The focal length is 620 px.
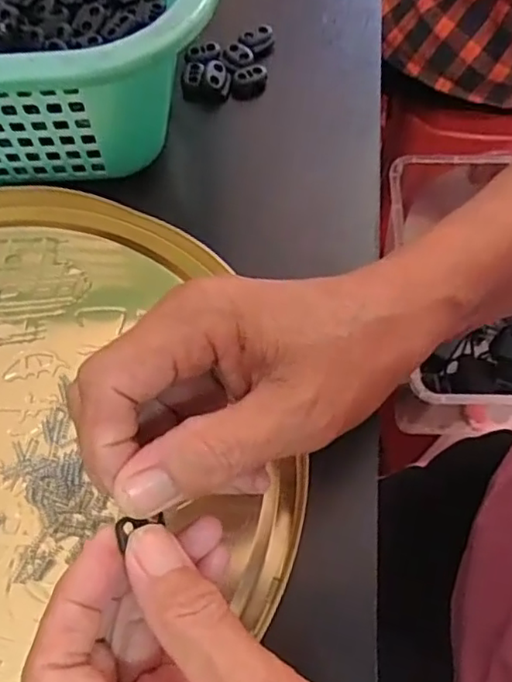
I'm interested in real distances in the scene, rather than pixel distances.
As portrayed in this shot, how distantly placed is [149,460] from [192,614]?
46 mm

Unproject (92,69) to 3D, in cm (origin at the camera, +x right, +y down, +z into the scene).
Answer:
(-6.7, -10.8, 25.6)

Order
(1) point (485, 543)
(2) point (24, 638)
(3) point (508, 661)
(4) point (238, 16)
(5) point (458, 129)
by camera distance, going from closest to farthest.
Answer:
(2) point (24, 638), (3) point (508, 661), (1) point (485, 543), (4) point (238, 16), (5) point (458, 129)

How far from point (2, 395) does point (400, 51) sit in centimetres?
67.2

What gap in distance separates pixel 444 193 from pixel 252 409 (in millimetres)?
763

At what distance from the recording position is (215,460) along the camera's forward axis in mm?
181

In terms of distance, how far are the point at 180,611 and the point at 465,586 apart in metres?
0.249

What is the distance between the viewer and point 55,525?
10.20 inches

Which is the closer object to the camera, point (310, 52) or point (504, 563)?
point (504, 563)

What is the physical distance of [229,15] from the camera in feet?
1.356

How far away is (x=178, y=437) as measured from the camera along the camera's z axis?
7.25 inches

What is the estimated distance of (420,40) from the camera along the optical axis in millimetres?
775

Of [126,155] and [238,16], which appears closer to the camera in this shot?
[126,155]

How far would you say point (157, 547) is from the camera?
17.9 centimetres

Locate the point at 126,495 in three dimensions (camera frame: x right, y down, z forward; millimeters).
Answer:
(-39, 47, 178)

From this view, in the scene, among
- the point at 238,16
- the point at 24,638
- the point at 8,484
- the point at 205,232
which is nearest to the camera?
the point at 24,638

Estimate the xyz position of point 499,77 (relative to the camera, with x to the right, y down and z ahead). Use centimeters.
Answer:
(26.3, -28.4, 75.8)

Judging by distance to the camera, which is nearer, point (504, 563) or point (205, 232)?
point (504, 563)

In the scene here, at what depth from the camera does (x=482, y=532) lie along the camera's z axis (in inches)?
14.97

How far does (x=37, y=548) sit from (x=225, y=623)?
12.8 centimetres

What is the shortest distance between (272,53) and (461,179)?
51.4cm

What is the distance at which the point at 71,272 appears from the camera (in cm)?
32.3

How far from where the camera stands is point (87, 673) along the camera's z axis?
0.157 metres
